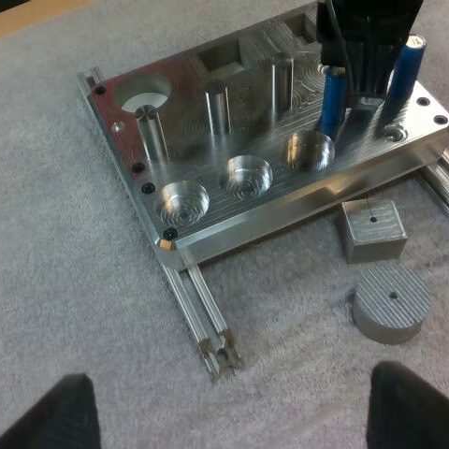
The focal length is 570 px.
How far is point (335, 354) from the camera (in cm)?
40.3
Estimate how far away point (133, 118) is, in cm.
46.4
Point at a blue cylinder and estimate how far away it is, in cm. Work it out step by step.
Location: (407, 65)
Edges: (398, 98), (416, 35)
Apparent size = √((416 − 398)² + (98 − 35)²) = 66 px
Actual size ≈ 4.9 cm
Distance from the camera = focal length × actual size ÷ apparent size = 570 × 4.9 ÷ 66 = 42.3 cm
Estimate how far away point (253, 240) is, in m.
0.459
